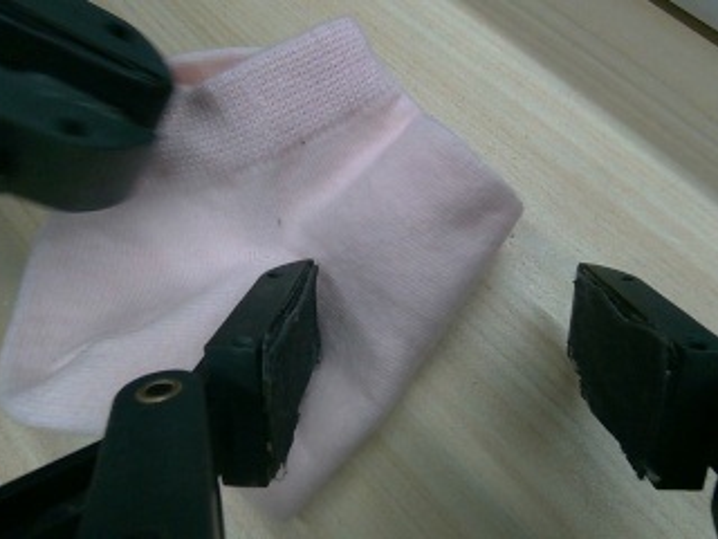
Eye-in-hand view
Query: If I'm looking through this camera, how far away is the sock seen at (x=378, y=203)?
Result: The depth is 0.096 m.
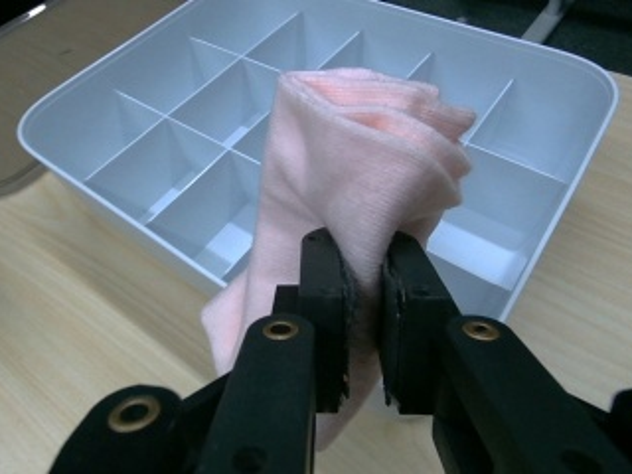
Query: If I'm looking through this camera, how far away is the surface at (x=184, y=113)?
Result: The depth is 0.306 m.
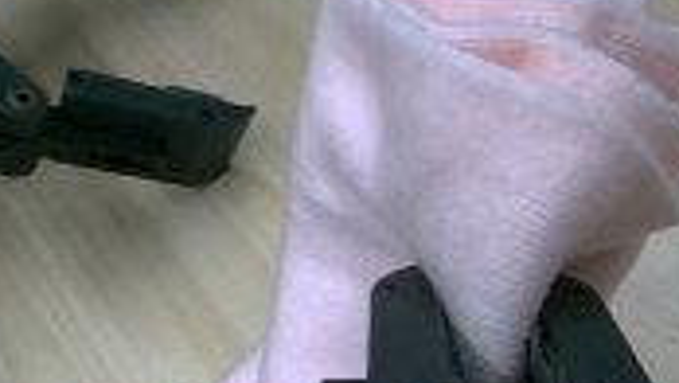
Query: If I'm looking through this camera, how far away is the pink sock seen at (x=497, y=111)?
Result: The depth is 0.084 m.
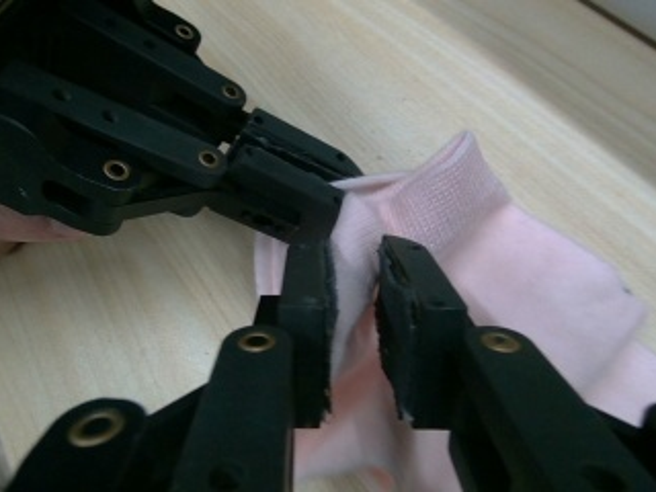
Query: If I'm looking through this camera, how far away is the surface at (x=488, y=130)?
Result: The depth is 0.158 m.
